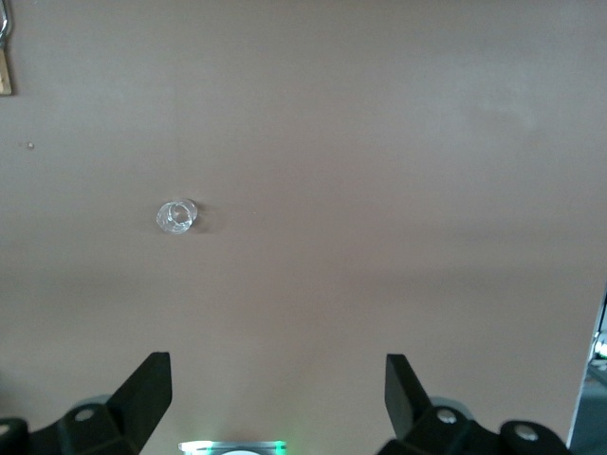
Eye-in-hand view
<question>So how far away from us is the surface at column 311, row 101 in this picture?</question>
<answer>22.4 in</answer>
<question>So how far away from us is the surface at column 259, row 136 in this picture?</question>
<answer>22.8 in</answer>
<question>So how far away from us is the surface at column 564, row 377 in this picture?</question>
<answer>28.1 in</answer>
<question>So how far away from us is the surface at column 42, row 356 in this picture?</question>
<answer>25.5 in</answer>
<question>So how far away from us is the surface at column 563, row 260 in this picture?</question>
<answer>25.7 in</answer>
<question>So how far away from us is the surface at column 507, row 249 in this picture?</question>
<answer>25.3 in</answer>
